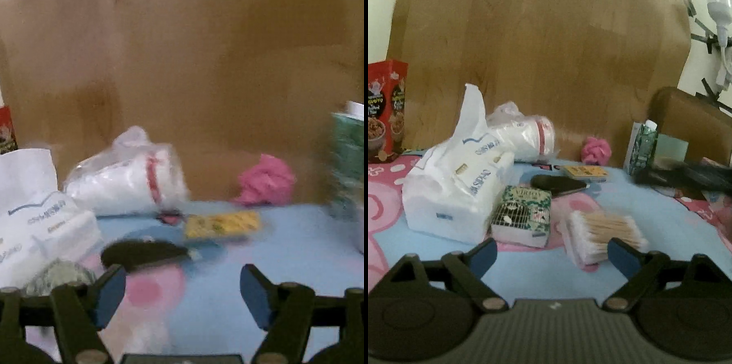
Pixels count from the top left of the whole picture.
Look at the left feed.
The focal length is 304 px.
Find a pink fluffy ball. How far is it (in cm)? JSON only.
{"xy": [265, 179], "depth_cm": 35.2}
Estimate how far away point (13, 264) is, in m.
0.24
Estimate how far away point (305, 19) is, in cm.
30.4
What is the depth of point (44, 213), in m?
0.31
